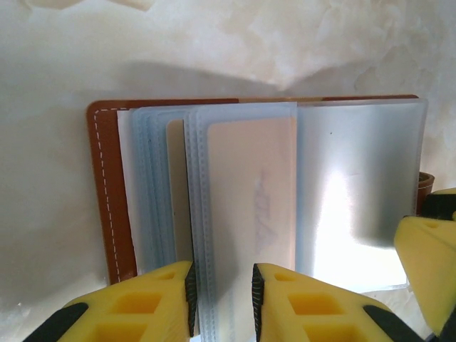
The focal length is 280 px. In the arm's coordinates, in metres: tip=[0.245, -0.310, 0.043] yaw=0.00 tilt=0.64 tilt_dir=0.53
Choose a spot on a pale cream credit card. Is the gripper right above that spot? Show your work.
Pale cream credit card: pixel (249, 185)
Spot straight below the gripper: (222, 273)
Gap right in the image ≈ 0.009 m
Gap up in the image ≈ 0.030 m
Image right, in the arm's axes = (cos(yaw), sin(yaw)) = (cos(0.00), sin(0.00)) = (1.000, 0.000)
Image up, in the arm's axes = (-sin(yaw), cos(yaw)) = (0.000, 1.000)
Move = gap right · image right + gap up · image up = 0.009 · (1.000, 0.000) + 0.030 · (0.000, 1.000) = (0.009, 0.030) m
New position = tip + move = (0.245, -0.310) + (0.009, 0.030) = (0.254, -0.280) m
Length of the move = √(0.009² + 0.030²) = 0.031 m
Lined up (within 0.02 m)? 0.031 ≥ 0.02, so no
